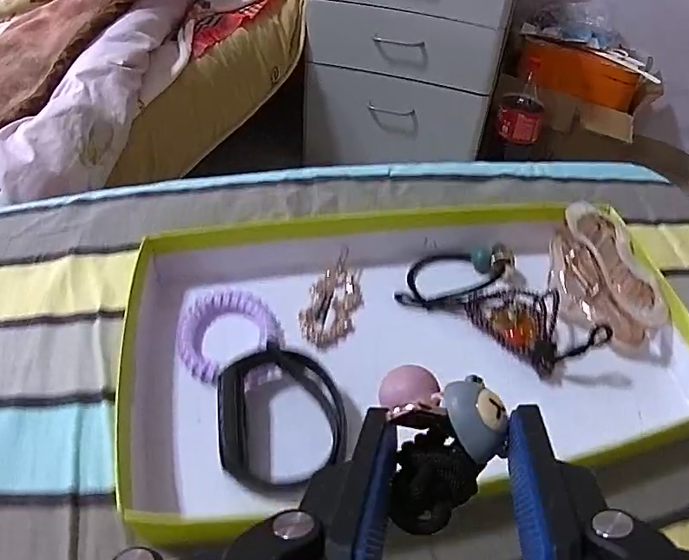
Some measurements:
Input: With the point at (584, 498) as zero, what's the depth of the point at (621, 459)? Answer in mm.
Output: Compared with the point at (584, 498), the point at (621, 459) is farther from the lens by 137mm.
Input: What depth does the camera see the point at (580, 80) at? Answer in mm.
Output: The point at (580, 80) sits 1070mm from the camera.
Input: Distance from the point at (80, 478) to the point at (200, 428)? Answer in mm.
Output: distance from the point at (200, 428) to the point at (80, 478) is roughly 63mm
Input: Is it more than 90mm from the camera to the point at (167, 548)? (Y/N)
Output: Y
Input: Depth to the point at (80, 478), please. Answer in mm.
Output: From where the picture was taken, the point at (80, 478) is about 208mm away.
